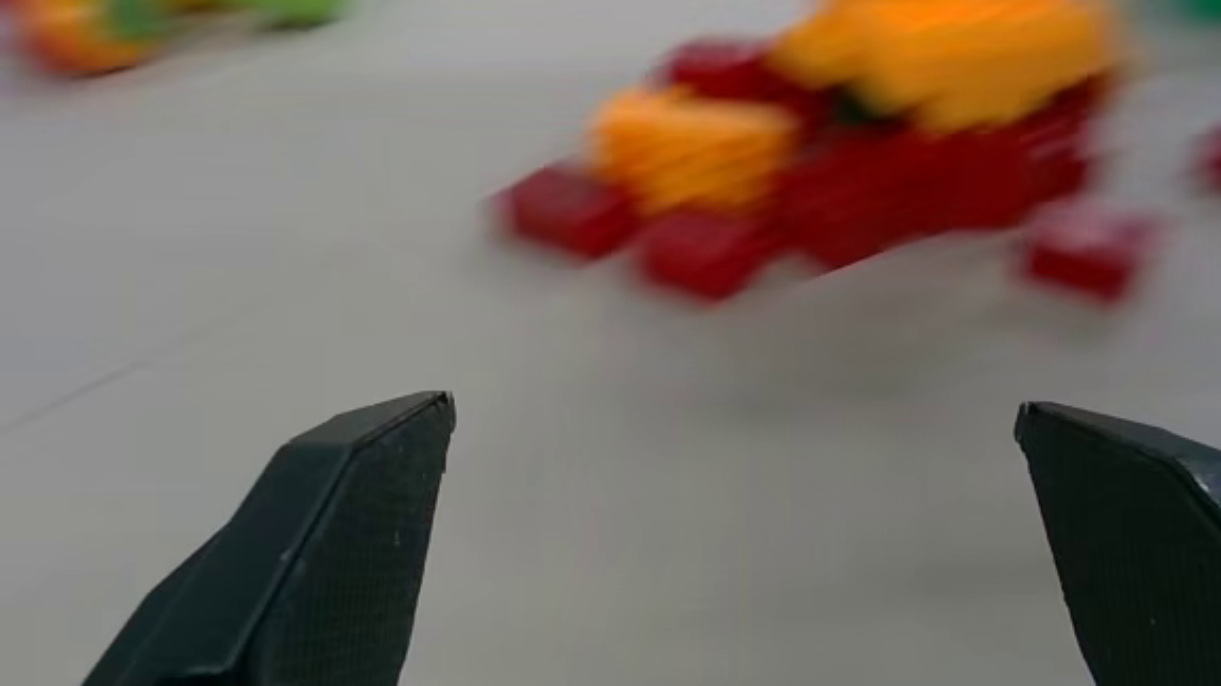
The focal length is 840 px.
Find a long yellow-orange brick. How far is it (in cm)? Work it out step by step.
Position in the image: (682, 149)
Edges: (593, 151), (790, 151)
Apparent span = 790 - 593 = 197 px
Physical span ~ 6.7 cm
Depth = focal length * physical span / apparent span = 840 * 6.7 / 197 = 28.6 cm
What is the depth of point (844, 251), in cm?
25.6
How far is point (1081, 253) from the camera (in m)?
0.23
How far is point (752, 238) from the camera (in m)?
0.26
